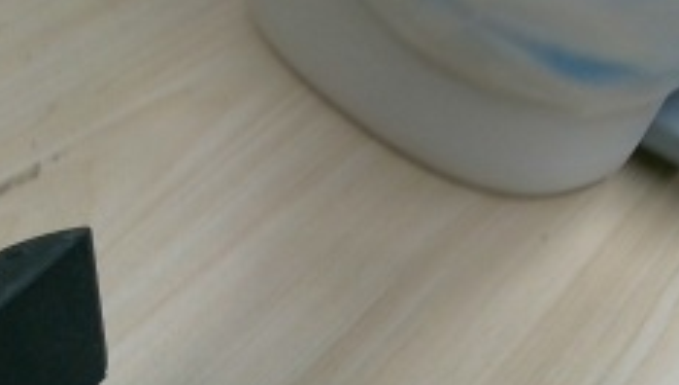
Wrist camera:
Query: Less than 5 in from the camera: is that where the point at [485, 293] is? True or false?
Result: False.
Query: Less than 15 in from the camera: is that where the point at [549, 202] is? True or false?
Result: True.
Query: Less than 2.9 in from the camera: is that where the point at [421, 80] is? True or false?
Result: False.
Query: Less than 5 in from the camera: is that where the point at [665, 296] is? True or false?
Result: False.
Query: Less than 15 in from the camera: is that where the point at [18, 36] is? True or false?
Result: True.
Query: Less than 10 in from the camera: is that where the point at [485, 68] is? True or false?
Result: True.
